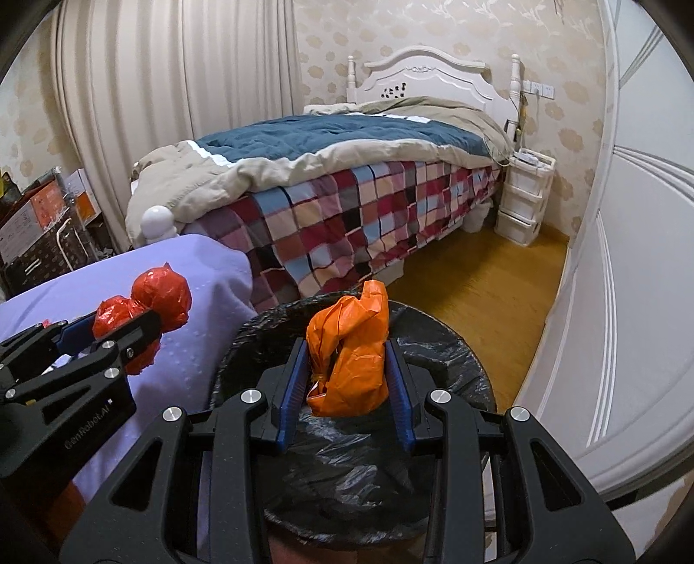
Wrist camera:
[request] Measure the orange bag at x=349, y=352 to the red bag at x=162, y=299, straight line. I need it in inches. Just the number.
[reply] 4.6
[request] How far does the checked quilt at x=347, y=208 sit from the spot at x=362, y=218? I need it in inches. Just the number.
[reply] 2.8
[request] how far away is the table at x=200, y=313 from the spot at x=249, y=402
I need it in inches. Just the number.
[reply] 7.9
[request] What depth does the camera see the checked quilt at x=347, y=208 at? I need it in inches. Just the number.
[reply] 26.2
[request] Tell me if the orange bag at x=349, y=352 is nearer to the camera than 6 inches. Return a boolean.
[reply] True
